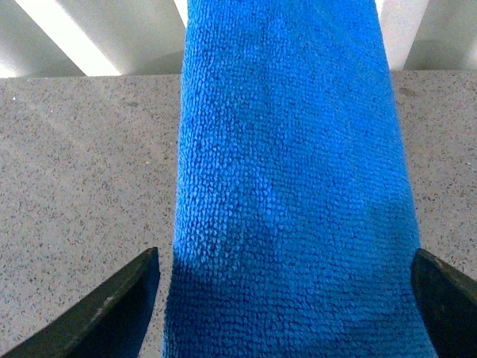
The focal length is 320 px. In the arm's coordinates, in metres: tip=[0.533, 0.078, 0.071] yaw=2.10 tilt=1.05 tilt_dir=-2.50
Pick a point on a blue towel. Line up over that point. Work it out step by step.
Blue towel: at (296, 235)
Going straight down, the gripper lands at: (281, 261)
Error right in the picture ≈ 0.005 m
Error up in the picture ≈ 0.005 m
Picture right, in the arm's axes = (cos(yaw), sin(yaw)) = (cos(2.10), sin(2.10)) = (-0.505, 0.863)
Picture up, in the arm's axes = (-sin(yaw), cos(yaw)) = (-0.863, -0.505)
Move = error right · picture right + error up · picture up = 0.005 · (-0.505, 0.863) + 0.005 · (-0.863, -0.505) = (-0.007, 0.002) m
Target = tip + move = (0.533, 0.078) + (-0.007, 0.002) = (0.526, 0.080) m
Distance to move = √((-0.007)² + 0.002²) = 0.007 m
Lined up before the move (within 0.02 m)? 0.007 < 0.02, so yes
